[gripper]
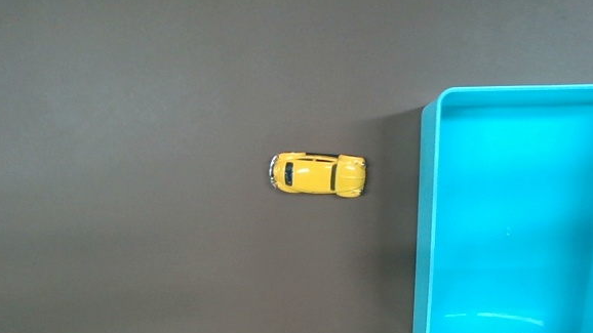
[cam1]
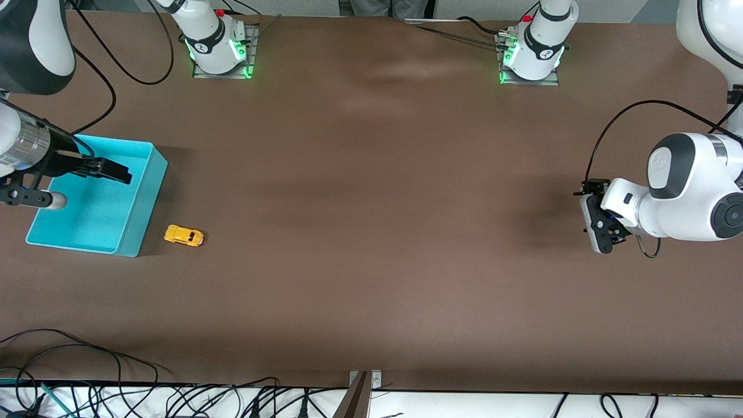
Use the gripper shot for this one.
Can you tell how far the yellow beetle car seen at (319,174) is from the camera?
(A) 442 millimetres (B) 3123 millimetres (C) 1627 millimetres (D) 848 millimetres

A

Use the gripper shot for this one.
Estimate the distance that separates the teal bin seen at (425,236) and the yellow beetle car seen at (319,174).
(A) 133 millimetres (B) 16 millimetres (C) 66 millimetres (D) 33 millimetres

A

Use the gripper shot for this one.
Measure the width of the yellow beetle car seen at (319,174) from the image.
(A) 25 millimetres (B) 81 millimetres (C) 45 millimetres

C

